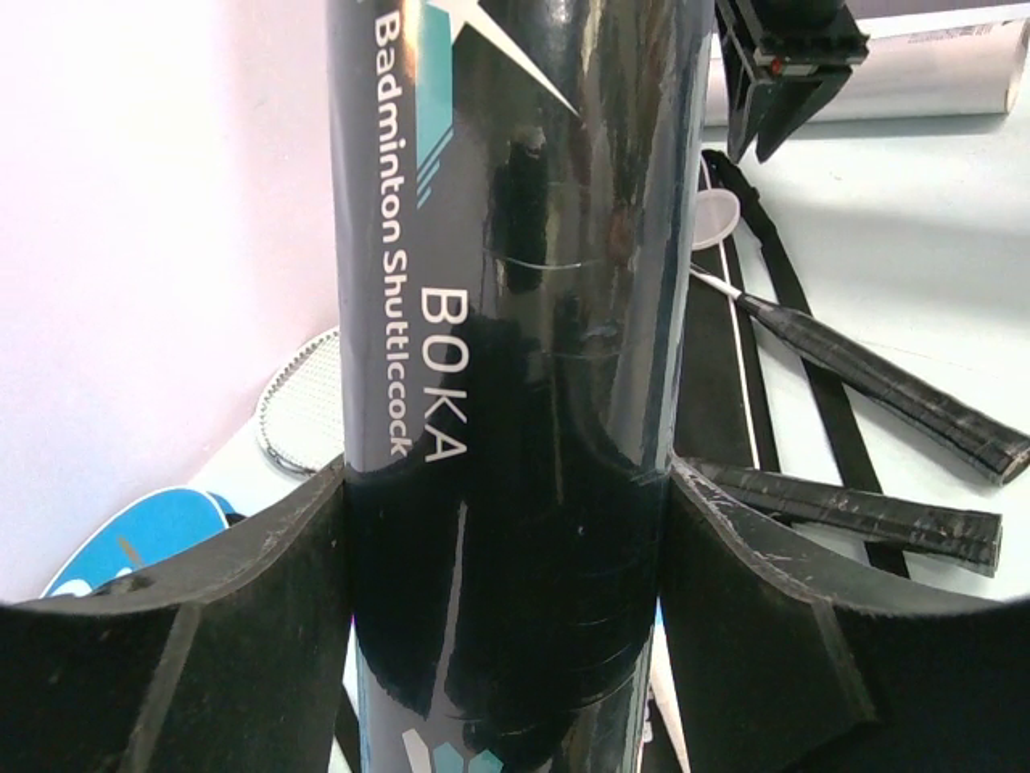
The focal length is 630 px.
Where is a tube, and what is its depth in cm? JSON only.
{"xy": [517, 137], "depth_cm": 8.4}
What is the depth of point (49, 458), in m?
0.58
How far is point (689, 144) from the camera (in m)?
0.10
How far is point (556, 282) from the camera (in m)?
0.09
